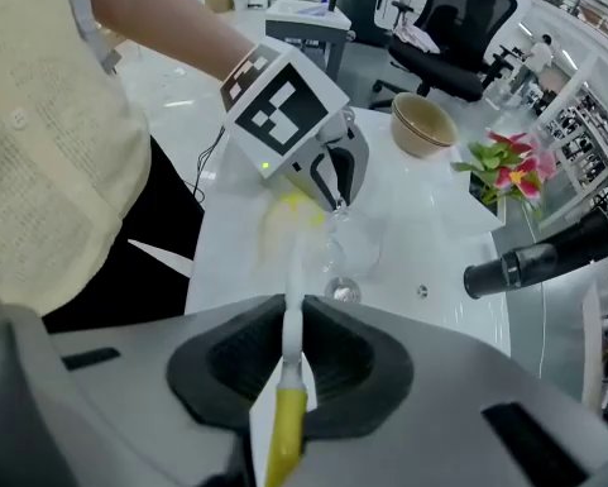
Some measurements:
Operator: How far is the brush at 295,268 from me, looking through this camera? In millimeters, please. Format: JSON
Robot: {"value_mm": 121}
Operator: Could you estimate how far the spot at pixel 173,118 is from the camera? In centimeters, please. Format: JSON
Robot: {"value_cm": 100.7}
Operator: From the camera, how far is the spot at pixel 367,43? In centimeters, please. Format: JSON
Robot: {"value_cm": 136.5}
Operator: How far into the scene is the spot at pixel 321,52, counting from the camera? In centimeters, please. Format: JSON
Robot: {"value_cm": 91.7}
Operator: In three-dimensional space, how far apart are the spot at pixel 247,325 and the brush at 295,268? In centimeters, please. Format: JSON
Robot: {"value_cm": 5.1}
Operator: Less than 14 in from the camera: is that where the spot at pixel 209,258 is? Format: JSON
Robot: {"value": true}
